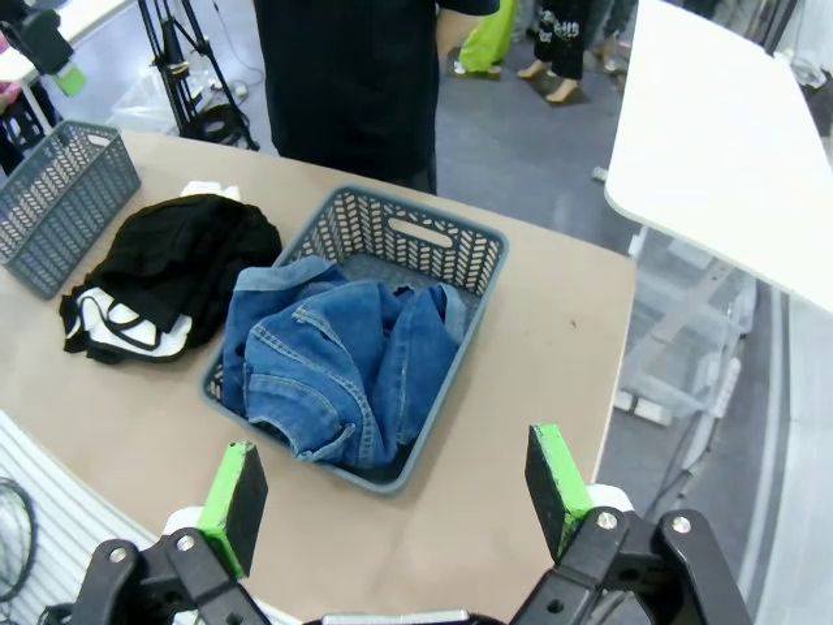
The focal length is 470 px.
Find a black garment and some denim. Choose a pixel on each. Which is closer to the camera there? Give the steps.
Black garment: at (560, 46), depth ≈ 201.4 cm
Denim: at (342, 363), depth ≈ 42.1 cm
Compare the depths: 42.1 < 201.4
Closer to the camera: denim
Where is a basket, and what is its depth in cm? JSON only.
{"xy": [76, 181], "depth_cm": 58.9}
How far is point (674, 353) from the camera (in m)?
1.558
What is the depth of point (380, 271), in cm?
63.1
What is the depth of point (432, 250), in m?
0.577
